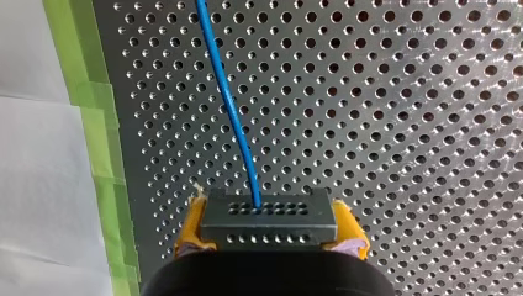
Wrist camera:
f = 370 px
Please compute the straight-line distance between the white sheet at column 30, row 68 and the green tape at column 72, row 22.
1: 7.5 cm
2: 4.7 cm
1: 7.5 cm
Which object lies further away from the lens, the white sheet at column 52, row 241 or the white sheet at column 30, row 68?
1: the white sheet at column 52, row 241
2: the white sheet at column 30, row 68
1: the white sheet at column 52, row 241
